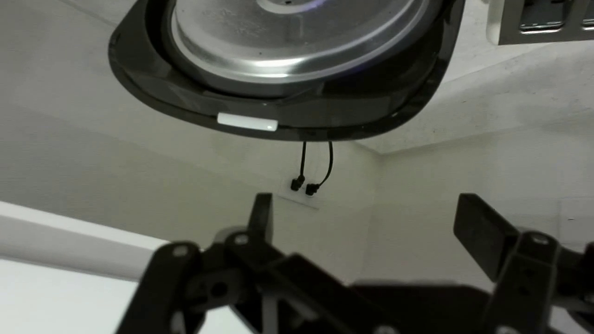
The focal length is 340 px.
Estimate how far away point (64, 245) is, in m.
0.311
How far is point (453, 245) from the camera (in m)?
0.673
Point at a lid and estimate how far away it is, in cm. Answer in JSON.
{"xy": [256, 41], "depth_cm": 21.6}
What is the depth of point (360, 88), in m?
0.191
